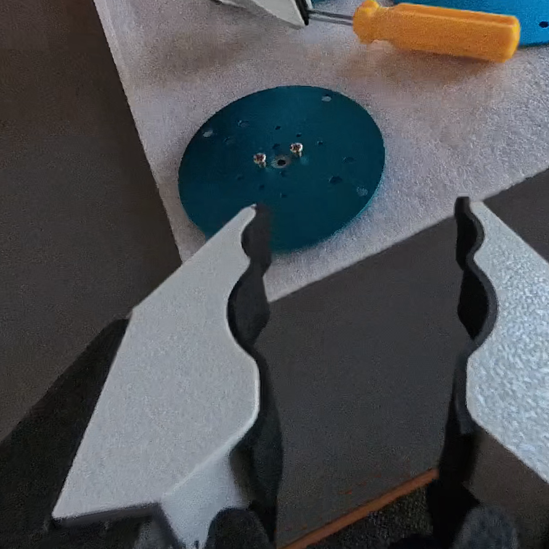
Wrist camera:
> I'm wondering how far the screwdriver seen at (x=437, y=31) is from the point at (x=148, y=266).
14.6 centimeters
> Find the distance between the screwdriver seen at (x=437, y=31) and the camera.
18.8 centimeters
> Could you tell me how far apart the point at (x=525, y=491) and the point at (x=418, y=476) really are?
8.4 centimeters
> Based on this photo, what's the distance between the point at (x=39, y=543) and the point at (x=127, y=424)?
1.7 centimeters
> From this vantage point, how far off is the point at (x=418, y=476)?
13.9 centimeters
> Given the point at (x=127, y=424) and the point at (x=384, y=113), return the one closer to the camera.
the point at (x=127, y=424)
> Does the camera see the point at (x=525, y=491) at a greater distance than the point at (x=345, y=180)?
no
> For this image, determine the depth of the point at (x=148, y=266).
19.7 centimeters
